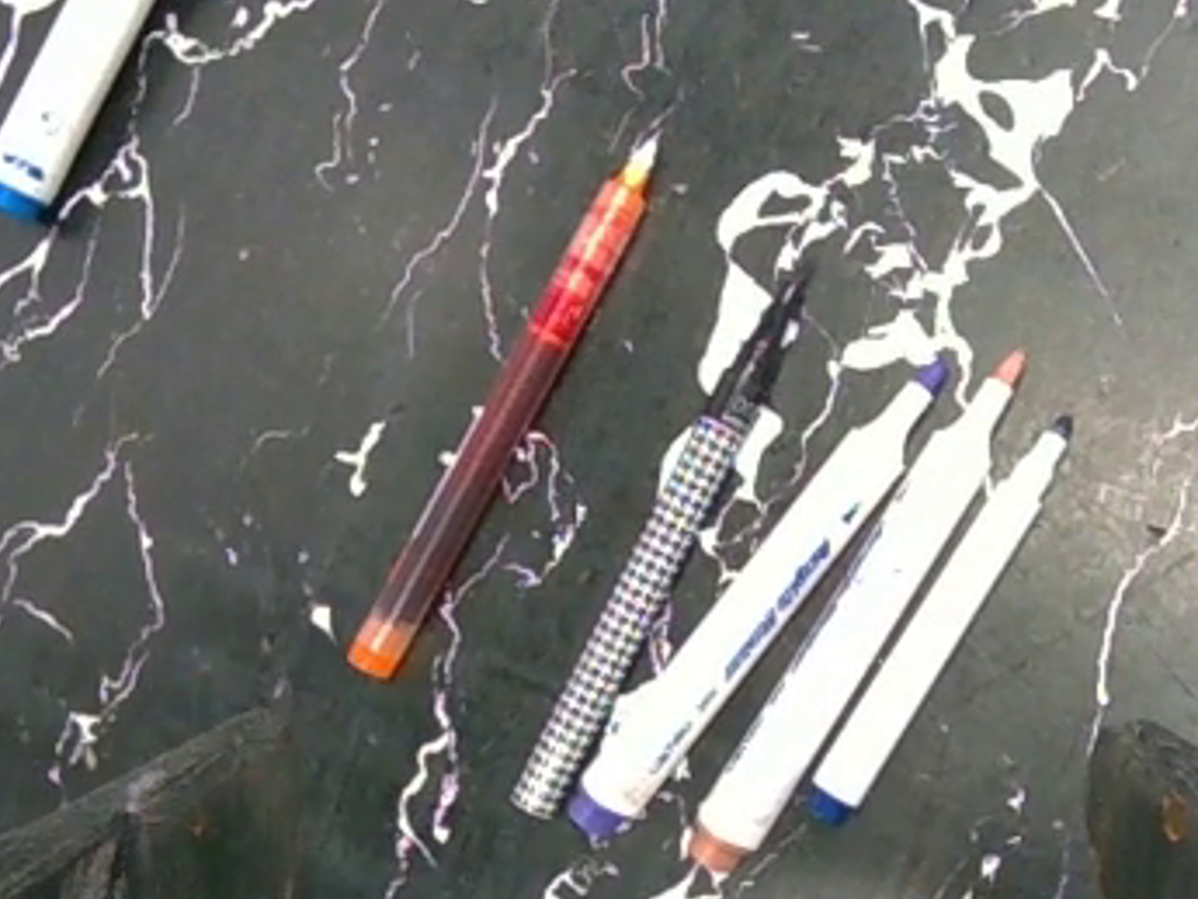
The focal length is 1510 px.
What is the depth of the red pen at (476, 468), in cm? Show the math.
Actual span ~ 12.1 cm
Endpoints: (367, 670), (654, 143)
Span in pixels = sqrt((654 - 367)**2 + (670 - 143)**2) = 600 px
Distance = focal length * actual span / span in pixels = 1510 * 12.1 / 600 = 30.5 cm
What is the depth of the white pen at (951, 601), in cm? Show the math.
Actual span ~ 8.8 cm
Endpoints: (817, 820), (1065, 418)
Span in pixels = sqrt((1065 - 817)**2 + (820 - 418)**2) = 472 px
Distance = focal length * actual span / span in pixels = 1510 * 8.8 / 472 = 28.2 cm
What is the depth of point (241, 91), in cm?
33.1
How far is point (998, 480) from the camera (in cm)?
28.5
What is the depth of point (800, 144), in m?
0.301
